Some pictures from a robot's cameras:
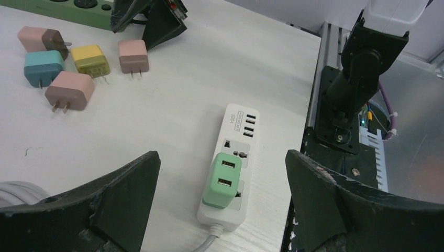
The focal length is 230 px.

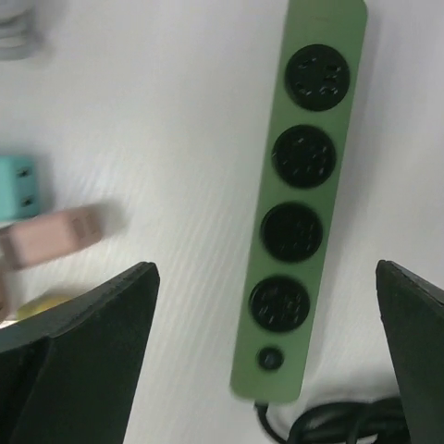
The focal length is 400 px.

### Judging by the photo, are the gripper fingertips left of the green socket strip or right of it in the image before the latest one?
right

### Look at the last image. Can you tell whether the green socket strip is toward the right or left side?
right

